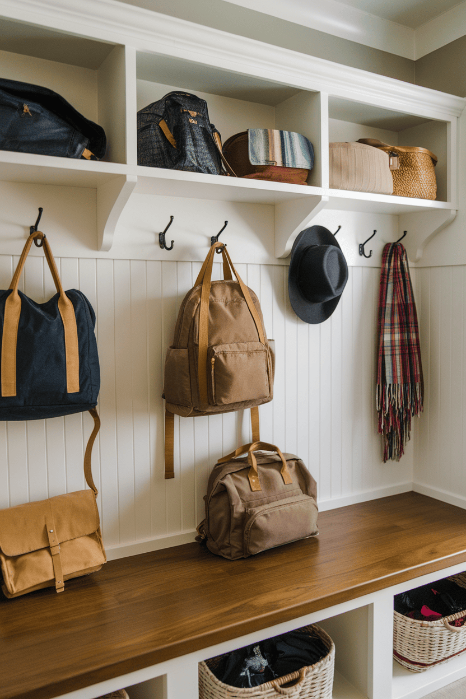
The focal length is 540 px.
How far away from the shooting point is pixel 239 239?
6.30 feet

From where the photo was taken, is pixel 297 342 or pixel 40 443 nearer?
pixel 40 443

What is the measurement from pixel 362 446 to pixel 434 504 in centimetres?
38

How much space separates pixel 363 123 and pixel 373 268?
0.58 meters

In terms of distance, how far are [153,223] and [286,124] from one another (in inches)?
25.0

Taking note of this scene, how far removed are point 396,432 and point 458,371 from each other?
0.37 meters

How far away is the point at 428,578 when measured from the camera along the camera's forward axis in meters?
1.73

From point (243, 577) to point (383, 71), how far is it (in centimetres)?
202

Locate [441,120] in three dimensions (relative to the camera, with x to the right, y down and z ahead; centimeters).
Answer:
(82, -90, 213)

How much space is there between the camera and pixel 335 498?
221cm

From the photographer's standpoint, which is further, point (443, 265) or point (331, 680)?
point (443, 265)

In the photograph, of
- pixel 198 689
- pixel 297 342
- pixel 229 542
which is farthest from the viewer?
pixel 297 342

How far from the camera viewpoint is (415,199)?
2.03 meters

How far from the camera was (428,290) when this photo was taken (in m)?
2.32

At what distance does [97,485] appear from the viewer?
1.72 m

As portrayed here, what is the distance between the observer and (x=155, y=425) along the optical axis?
5.94ft

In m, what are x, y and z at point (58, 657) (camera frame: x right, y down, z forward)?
(-0.40, 0.70, 1.23)

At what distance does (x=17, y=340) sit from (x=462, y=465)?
1758 mm

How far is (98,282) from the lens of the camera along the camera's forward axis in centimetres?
169

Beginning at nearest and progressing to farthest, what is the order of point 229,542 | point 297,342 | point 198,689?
point 198,689 < point 229,542 < point 297,342

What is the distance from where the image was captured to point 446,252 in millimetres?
2205

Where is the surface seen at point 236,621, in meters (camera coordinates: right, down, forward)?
(0.01, 0.69, 1.38)

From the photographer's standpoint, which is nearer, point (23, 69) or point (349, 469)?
point (23, 69)
